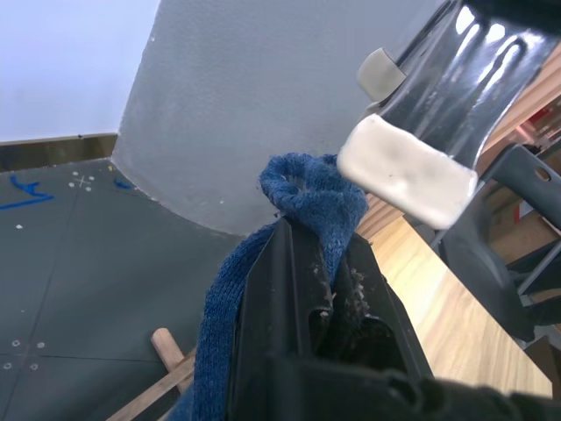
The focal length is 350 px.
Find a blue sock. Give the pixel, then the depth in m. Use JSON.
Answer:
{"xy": [307, 197], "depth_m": 0.079}

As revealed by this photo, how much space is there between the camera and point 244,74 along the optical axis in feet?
2.397

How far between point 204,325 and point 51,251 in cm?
85.5

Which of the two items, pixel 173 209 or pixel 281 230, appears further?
pixel 173 209

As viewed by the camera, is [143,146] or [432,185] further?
[143,146]

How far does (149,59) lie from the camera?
76.1 cm

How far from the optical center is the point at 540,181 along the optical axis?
108.6 cm

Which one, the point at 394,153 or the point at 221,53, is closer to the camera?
the point at 394,153

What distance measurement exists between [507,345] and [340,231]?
18.00 inches

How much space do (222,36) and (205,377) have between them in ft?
2.409

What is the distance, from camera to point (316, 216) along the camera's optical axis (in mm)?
76

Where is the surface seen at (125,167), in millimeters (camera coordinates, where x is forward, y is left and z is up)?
(966, 433, 126)

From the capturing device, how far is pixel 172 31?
71.1 centimetres

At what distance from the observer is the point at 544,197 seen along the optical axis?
1110 millimetres

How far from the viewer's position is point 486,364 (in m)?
0.377

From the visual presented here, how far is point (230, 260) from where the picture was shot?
91 mm

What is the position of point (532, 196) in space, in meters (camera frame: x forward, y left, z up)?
(1.113, -0.834, 0.053)

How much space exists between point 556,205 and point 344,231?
1.381 meters
